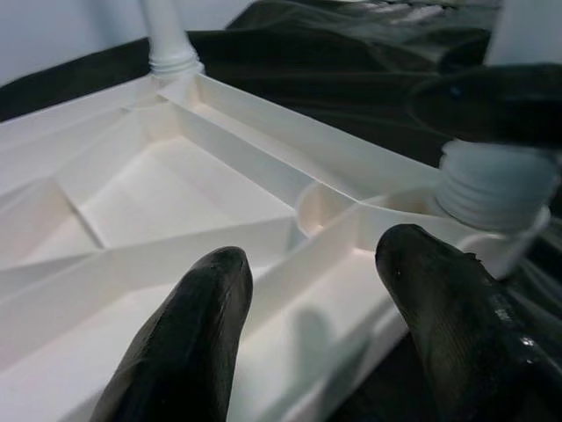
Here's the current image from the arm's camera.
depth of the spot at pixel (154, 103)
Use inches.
Close to 14.0 inches.
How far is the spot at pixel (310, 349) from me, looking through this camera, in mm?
Approximately 157 millimeters.
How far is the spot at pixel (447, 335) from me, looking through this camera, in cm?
The camera is 6.8 centimeters from the spot at pixel (447, 335).
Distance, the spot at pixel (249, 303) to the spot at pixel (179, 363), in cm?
~3.7 centimeters
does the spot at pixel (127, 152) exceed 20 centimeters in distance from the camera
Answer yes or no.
yes
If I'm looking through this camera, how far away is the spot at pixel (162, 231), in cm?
Depth: 24.0 centimeters.
